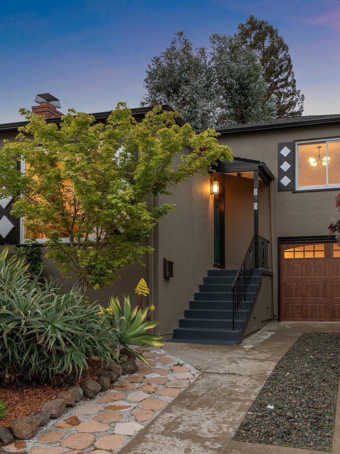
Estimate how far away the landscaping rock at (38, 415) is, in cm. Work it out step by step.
Endpoints: (33, 412), (46, 424)
Physical span ~ 18.0 cm
Span in the image = sqrt((46 - 33)**2 + (424 - 412)**2) = 18 px
Focal length ~ 440 px
Depth = focal length * physical span / span in the image = 440 * 18.0 / 18 = 440.0 cm
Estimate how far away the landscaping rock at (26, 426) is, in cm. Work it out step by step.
Endpoints: (9, 427), (38, 427)
Physical span ~ 27.9 cm
Span in the image = 38 - 9 = 29 px
Depth = focal length * physical span / span in the image = 440 * 27.9 / 29 = 423.3 cm
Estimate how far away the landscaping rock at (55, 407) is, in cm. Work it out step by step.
Endpoints: (41, 408), (65, 408)
Physical span ~ 26.1 cm
Span in the image = 65 - 41 = 24 px
Depth = focal length * physical span / span in the image = 440 * 26.1 / 24 = 478.5 cm
